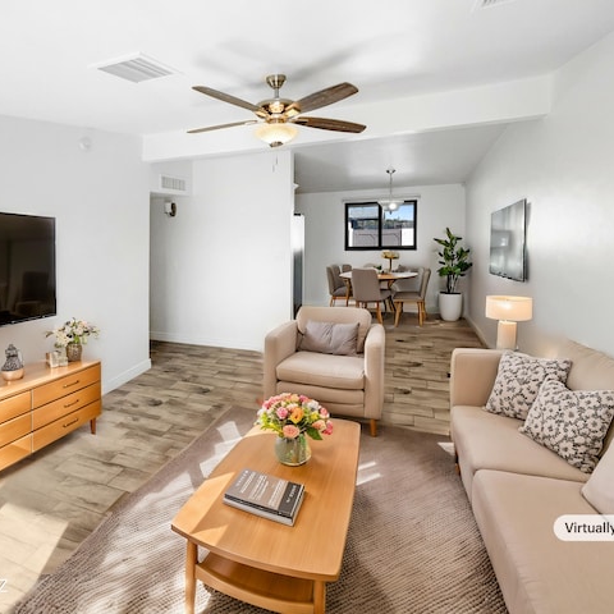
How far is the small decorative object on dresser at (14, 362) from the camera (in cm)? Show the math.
Opposite edges: (8, 344), (14, 380)
True size ≈ 23.8 cm
Size in pixels = √((14 − 8)² + (380 − 344)²) = 36 px
Focal length ≈ 370 px
Depth = focal length × true size / size in pixels = 370 × 23.8 / 36 = 244.6 cm
